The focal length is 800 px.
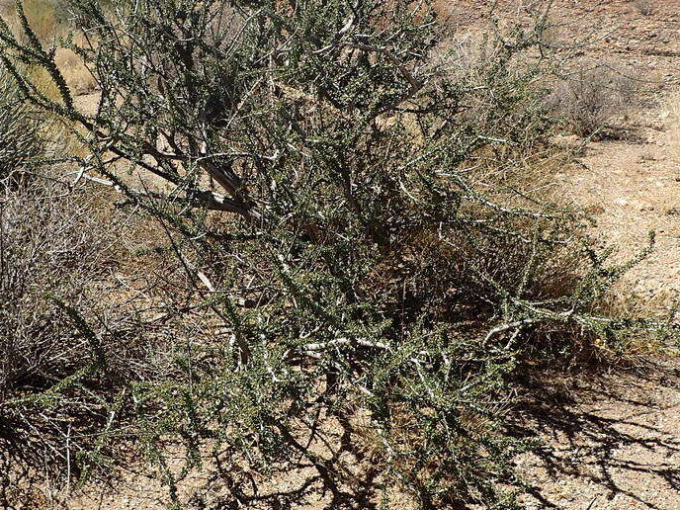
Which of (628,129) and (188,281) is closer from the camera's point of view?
(188,281)

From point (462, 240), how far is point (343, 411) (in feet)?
3.21

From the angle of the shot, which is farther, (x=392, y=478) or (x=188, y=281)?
(x=188, y=281)

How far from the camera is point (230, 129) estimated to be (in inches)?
143

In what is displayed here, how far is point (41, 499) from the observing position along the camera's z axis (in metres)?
2.94

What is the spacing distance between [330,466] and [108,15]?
3588 millimetres

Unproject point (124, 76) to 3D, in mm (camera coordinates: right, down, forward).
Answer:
(-962, -794, 3432)

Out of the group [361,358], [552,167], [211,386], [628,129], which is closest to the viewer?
[211,386]

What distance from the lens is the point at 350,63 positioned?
363cm

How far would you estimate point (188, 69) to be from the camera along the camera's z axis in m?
3.62

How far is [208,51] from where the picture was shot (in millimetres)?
3702

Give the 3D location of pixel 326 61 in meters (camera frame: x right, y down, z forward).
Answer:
(-0.06, -0.81, 3.31)

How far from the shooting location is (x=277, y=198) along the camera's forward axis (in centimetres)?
340

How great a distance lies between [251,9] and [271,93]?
783 millimetres

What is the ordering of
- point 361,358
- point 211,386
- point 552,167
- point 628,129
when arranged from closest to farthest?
1. point 211,386
2. point 361,358
3. point 552,167
4. point 628,129

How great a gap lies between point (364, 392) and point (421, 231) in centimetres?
108

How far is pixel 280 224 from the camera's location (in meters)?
3.22

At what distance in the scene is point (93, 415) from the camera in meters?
3.30

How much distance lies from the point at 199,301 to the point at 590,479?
1765 millimetres

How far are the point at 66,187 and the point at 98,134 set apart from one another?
0.90 meters

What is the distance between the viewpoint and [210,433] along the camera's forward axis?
9.37 feet

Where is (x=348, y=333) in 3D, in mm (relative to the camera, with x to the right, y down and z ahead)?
(24, 283, 3004)

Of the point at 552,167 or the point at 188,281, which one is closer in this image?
the point at 188,281
